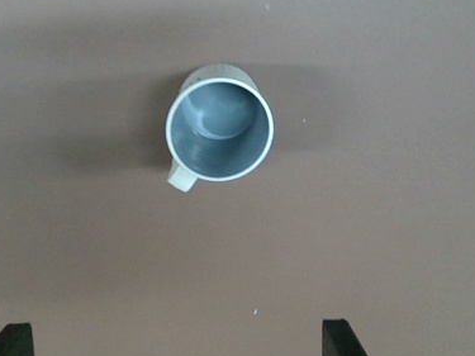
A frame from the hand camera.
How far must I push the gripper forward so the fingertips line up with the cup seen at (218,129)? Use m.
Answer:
That'd be 0.314 m.
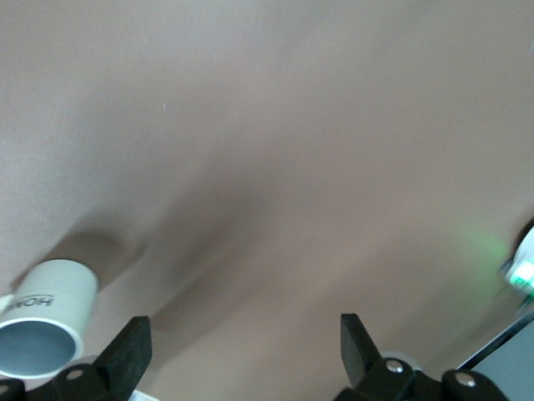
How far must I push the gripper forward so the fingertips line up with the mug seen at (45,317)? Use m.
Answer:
That'd be 0.132 m.
